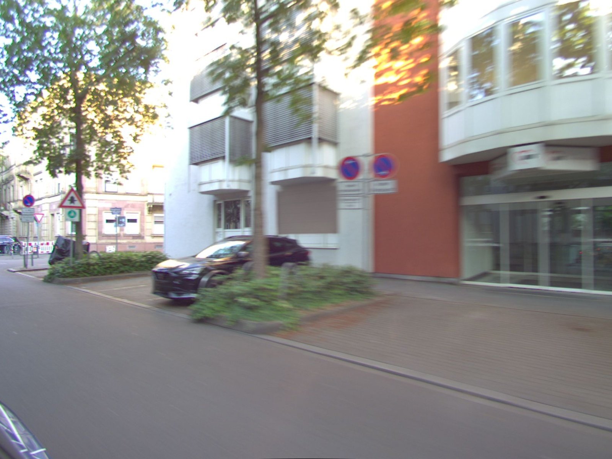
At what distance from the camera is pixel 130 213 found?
3415 cm

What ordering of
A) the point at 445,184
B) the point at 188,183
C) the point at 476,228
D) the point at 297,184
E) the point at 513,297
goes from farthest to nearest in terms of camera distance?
the point at 188,183
the point at 297,184
the point at 476,228
the point at 445,184
the point at 513,297

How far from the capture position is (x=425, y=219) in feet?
37.1

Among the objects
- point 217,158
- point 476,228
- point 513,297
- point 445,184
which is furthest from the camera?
point 217,158

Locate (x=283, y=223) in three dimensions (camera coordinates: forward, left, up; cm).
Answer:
(1498, 88, 21)

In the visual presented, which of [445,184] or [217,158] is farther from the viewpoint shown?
[217,158]

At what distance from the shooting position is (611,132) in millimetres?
7557

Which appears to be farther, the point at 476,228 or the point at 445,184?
the point at 476,228

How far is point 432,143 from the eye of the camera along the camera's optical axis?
11.2 metres

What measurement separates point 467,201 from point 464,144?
6.73 feet

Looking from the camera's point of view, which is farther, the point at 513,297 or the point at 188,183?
the point at 188,183

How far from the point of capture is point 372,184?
8.98m

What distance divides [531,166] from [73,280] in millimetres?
13728

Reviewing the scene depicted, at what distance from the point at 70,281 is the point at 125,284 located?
1.75 meters

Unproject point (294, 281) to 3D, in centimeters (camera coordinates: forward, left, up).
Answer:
(763, 23, -101)

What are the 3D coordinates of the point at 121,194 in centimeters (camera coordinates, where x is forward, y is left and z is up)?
(3377, 1625, 300)

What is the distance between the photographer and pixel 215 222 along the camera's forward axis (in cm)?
1814

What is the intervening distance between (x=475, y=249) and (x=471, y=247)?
0.43 meters

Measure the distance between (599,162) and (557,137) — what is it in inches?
62.0

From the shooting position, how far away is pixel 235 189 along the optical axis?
51.8 ft

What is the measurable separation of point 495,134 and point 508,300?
3642 millimetres

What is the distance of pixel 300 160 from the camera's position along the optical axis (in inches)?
504

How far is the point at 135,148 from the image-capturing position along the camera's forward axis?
1661cm
